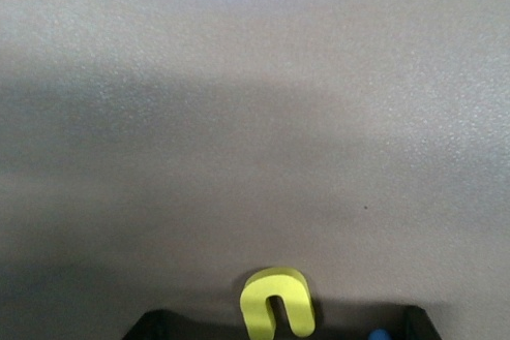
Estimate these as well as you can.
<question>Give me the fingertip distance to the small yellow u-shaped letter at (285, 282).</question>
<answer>Approximately 0.04m.</answer>
